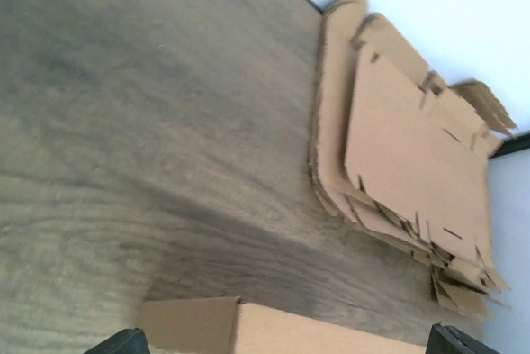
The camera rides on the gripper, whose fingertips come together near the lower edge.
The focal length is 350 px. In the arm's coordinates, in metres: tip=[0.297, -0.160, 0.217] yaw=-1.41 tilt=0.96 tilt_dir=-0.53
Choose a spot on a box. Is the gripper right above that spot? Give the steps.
Box: pixel (256, 335)
Where the gripper would land: (89, 325)
Offset right in the image ≈ 0.046 m
Offset up in the image ≈ -0.003 m
Image right, in the arm's axes = (cos(yaw), sin(yaw)) = (cos(-1.41), sin(-1.41)) = (0.160, -0.987)
Image up, in the arm's axes = (-sin(yaw), cos(yaw)) = (0.987, 0.160)
Move = offset right × image right + offset up × image up = 0.046 × (0.160, -0.987) + (-0.003) × (0.987, 0.160) = (0.004, -0.046) m
New position = tip + move = (0.297, -0.160) + (0.004, -0.046) = (0.301, -0.206) m
Length of the move = √(0.004² + (-0.046)²) = 0.046 m
Lined up (within 0.02 m)? 0.046 ≥ 0.02, so no
